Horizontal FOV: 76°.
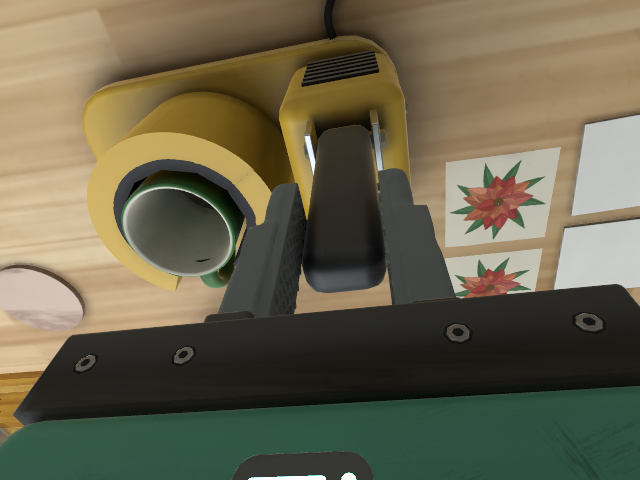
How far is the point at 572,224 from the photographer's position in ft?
1.353

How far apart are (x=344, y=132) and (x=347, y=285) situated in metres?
0.108

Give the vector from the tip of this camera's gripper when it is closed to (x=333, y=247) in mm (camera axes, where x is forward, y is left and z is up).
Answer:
(-25, 4, -19)

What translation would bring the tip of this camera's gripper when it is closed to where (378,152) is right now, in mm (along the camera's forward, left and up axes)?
(57, -23, 30)

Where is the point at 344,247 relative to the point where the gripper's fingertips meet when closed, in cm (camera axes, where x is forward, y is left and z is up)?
(-2.6, 0.0, -1.9)

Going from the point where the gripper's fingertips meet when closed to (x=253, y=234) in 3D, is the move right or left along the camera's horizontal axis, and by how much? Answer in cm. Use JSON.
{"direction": "left", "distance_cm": 3.0}

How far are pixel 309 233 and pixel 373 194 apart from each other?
35 mm

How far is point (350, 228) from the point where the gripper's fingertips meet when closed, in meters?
0.023

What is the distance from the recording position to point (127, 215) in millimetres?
281

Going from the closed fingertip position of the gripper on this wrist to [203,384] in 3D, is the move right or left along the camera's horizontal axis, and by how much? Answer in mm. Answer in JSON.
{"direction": "left", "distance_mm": 29}

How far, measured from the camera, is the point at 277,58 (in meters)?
0.306

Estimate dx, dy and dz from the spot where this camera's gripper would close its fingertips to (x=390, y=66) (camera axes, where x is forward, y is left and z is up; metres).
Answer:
(0.103, -0.038, 0.097)

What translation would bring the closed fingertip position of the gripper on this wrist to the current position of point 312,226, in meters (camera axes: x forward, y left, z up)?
(-0.011, 0.011, -0.012)

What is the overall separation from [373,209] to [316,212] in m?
0.022

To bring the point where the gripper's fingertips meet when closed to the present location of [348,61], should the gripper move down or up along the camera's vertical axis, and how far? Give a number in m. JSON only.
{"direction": "up", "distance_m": 0.103}

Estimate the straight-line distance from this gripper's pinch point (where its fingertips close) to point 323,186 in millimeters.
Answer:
14

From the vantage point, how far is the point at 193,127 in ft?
0.865

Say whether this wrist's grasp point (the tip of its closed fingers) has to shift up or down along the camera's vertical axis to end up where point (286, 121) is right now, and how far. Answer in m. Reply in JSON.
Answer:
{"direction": "up", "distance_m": 0.052}

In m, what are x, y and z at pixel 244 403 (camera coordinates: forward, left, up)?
(0.067, 0.012, -0.027)

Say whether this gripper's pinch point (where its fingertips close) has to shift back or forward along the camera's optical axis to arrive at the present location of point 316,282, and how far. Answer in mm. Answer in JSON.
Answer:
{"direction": "back", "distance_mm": 23}
